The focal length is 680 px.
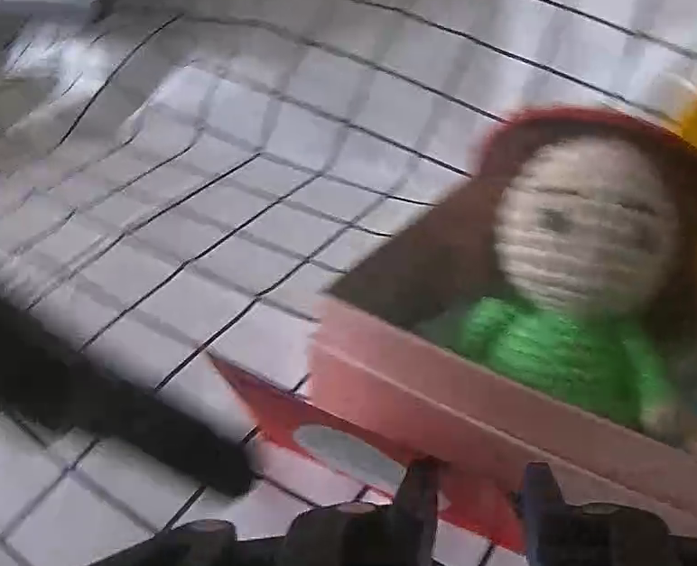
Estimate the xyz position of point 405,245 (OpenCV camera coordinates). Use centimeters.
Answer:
(1.9, -1.2, 22.6)

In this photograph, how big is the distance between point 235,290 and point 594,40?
0.766 ft

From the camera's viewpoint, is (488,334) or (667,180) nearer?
(667,180)

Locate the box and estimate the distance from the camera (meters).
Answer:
[519,415], 0.166 meters

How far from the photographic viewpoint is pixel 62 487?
0.21 m

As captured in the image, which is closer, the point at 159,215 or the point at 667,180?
the point at 667,180

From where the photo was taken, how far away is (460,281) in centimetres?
24.0

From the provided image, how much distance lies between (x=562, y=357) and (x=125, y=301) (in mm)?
196

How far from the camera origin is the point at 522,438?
6.64 inches

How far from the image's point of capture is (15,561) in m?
0.18

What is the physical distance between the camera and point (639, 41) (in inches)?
12.76

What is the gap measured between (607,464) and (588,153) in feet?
0.27

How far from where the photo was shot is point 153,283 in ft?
0.99

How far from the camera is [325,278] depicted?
1.014ft

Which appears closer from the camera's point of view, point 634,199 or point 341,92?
point 634,199

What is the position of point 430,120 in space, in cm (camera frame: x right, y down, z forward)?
(4.6, -9.6, 38.9)

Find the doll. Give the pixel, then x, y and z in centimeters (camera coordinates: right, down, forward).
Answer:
(582, 251), at (6.0, -0.9, 16.7)

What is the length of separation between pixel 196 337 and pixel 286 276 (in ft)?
0.18

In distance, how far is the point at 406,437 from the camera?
0.20 metres
